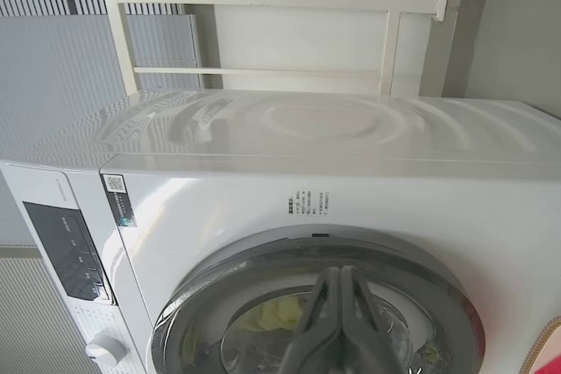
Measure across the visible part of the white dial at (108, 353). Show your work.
Physical size ≈ 5.0 cm
Opposite edges: (92, 339), (118, 362)
Apparent size = √((118 − 92)² + (362 − 339)²) = 35 px
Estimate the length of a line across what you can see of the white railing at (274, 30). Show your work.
Physical size ≈ 71.2 cm
Opposite edges: (111, 30), (398, 30)
Apparent size = 398 − 111 = 287 px
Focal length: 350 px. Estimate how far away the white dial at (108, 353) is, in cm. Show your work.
Depth = focal length × physical size / apparent size = 350 × 5.0 / 35 = 50.0 cm
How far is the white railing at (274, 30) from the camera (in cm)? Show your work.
Depth = focal length × physical size / apparent size = 350 × 71.2 / 287 = 86.8 cm
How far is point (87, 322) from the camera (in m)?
0.476
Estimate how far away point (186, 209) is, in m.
0.370
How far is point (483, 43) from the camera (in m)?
0.878
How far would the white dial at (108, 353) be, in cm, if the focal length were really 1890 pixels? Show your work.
Depth = focal length × physical size / apparent size = 1890 × 5.0 / 35 = 270.0 cm
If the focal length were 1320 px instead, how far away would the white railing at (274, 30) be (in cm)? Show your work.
Depth = focal length × physical size / apparent size = 1320 × 71.2 / 287 = 327.5 cm
